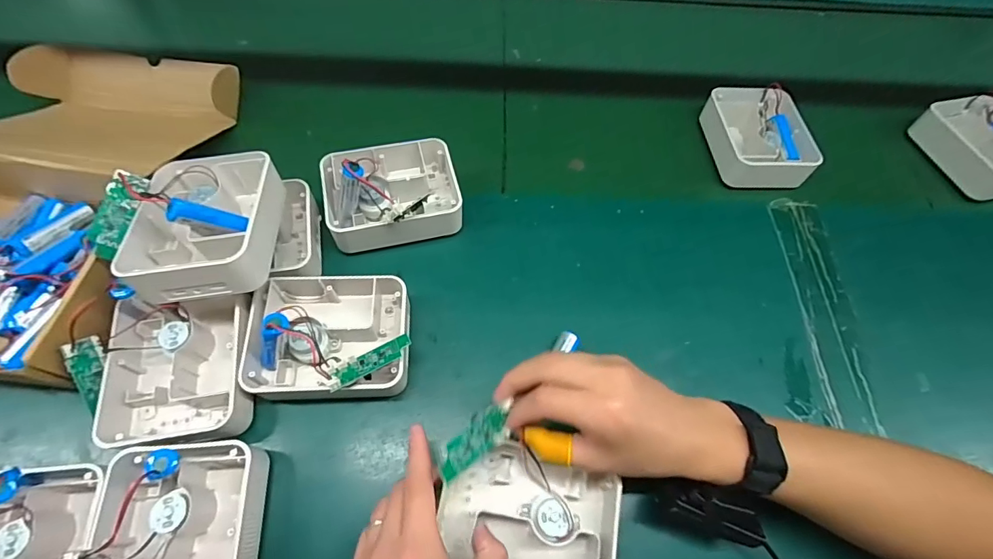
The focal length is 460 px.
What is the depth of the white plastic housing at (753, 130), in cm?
55.6
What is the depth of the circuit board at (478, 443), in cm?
31.6
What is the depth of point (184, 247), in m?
0.357
